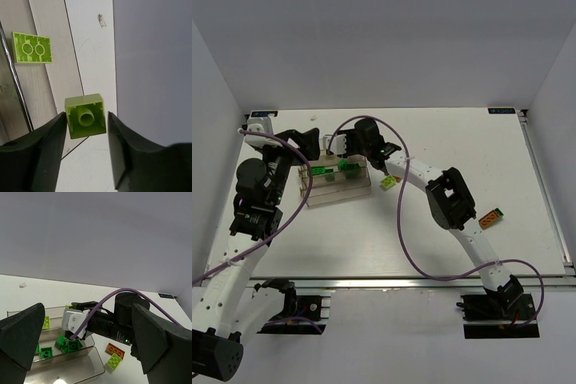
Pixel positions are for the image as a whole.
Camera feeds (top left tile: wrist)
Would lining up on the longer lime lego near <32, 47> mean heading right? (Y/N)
N
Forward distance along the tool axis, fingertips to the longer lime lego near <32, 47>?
It's 7.5 centimetres.
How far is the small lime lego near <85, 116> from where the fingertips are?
0.9 centimetres, roughly.
